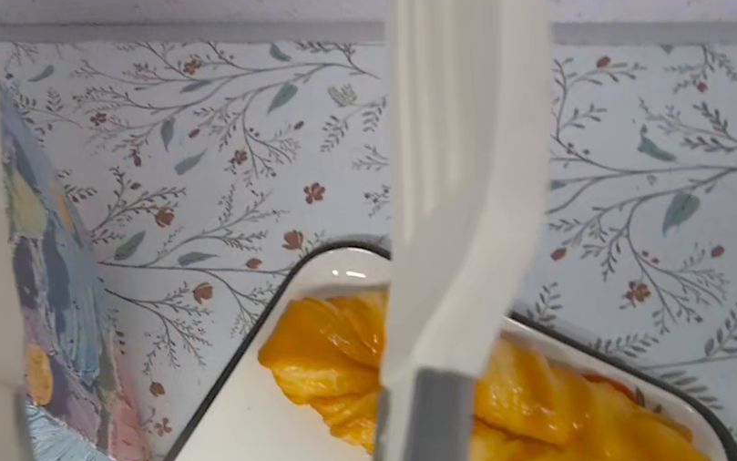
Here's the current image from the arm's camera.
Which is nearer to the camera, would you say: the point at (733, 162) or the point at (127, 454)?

the point at (127, 454)

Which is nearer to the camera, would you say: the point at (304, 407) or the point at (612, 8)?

the point at (304, 407)

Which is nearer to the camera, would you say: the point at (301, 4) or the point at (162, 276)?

the point at (162, 276)

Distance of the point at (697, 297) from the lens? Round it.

42 centimeters

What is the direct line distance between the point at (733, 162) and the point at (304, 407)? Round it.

31 centimeters

